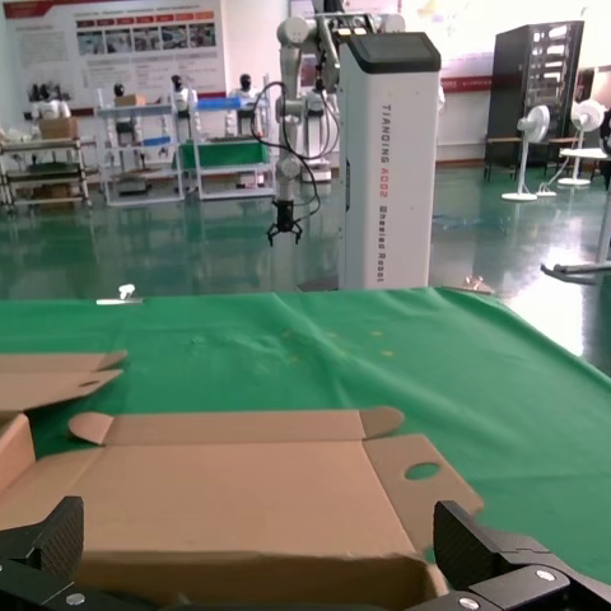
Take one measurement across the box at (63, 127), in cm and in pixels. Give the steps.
True span ≈ 43.9 cm
Opposite edges: (40, 129), (77, 127)
Span in pixels = √((77 − 40)² + (129 − 127)²) = 37 px
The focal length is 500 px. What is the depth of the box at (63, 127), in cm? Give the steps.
Distance = focal length × true span / span in pixels = 500 × 43.9 / 37 = 593.2 cm
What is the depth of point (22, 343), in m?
0.665
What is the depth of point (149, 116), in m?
5.946
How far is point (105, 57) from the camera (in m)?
6.283
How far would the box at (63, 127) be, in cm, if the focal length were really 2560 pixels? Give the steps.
Distance = focal length × true span / span in pixels = 2560 × 43.9 / 37 = 3037.4 cm
